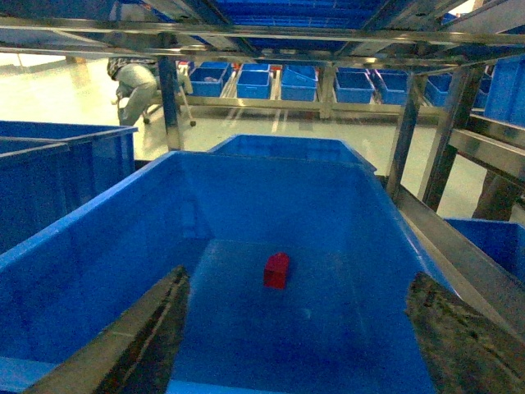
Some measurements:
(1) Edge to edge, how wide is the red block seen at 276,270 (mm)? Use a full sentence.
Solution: The true width of the red block seen at 276,270 is 32 millimeters.
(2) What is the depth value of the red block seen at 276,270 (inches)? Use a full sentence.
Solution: The z-distance from the camera to the red block seen at 276,270 is 19.2 inches.
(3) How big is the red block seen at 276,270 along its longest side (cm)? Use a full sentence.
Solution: Along its longest axis, the red block seen at 276,270 measures 5.7 centimeters.
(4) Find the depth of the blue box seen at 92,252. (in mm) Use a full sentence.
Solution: Looking through the camera, the blue box seen at 92,252 is about 326 millimeters away.
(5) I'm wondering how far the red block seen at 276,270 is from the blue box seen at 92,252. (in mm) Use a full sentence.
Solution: Taking depth into account, the blue box seen at 92,252 and the red block seen at 276,270 are 252 millimeters apart.
